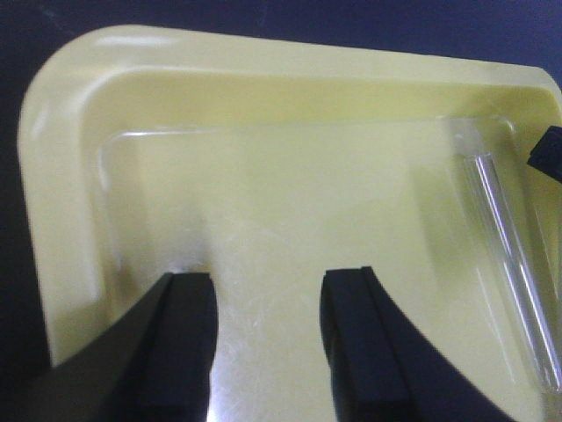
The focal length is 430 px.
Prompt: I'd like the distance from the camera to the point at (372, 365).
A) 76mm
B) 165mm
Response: A

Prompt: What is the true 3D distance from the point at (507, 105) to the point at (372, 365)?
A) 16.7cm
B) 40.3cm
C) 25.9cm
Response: C

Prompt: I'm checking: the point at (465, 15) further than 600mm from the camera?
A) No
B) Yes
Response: A

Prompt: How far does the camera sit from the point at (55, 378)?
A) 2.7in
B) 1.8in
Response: A

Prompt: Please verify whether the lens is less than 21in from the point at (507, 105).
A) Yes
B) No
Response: A

